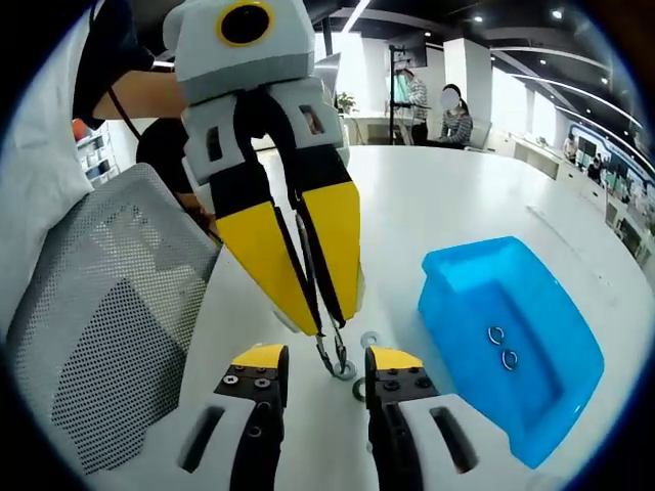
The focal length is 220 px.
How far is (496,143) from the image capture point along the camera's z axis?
2226mm

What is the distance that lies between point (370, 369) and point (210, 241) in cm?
24.8

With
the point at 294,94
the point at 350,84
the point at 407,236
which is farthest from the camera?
the point at 350,84

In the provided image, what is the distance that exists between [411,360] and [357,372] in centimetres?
6.0

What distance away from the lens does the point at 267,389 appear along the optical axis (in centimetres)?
6.7

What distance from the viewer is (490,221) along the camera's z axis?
0.269 metres

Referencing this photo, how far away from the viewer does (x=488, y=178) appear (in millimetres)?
424

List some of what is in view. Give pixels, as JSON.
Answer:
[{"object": "mesh chair", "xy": [101, 338]}, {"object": "washer", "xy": [344, 369]}, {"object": "blue container", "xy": [531, 306]}]

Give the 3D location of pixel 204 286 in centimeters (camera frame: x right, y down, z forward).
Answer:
(-14.8, 4.3, 22.3)

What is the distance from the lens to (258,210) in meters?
0.070

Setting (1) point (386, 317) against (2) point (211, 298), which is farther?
(2) point (211, 298)

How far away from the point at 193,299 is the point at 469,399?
26.7cm

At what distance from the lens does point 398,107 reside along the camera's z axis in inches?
63.88

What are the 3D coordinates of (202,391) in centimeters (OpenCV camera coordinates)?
(-9.6, 10.6, 11.6)

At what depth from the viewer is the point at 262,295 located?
0.632 feet

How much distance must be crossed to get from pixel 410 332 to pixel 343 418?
8.3 cm

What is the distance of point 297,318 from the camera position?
0.065 m

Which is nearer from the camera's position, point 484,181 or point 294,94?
point 294,94
